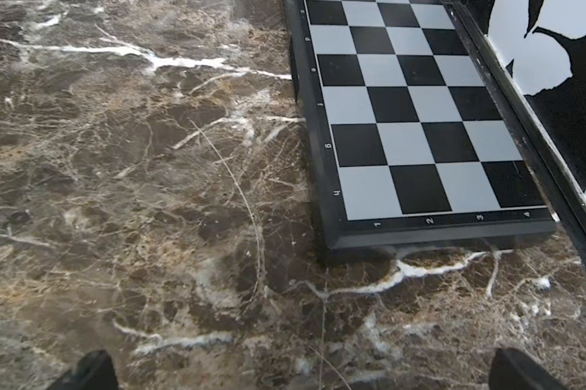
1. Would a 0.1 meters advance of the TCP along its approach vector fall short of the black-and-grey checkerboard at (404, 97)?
Yes.
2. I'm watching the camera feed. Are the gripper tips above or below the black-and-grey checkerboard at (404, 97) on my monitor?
Below.
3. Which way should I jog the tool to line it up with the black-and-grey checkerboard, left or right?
right
